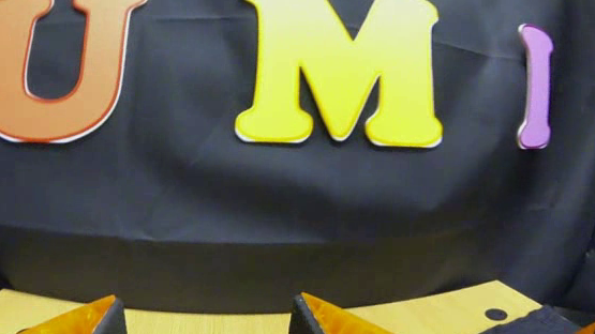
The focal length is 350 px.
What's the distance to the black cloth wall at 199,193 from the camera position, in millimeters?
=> 472
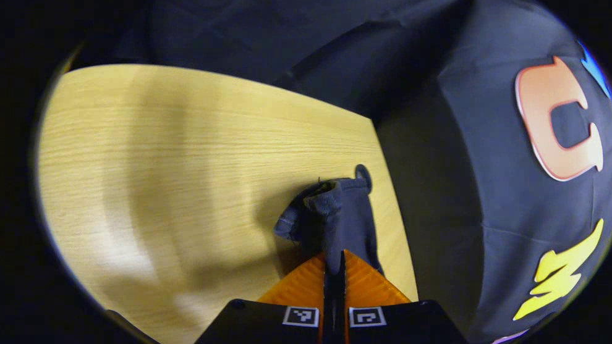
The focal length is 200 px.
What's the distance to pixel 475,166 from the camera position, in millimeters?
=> 258
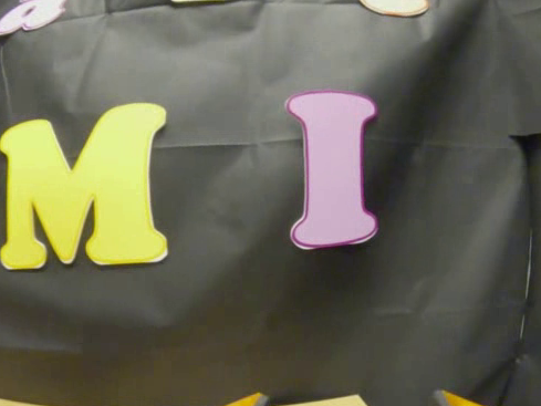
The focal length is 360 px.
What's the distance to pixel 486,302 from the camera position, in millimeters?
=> 611
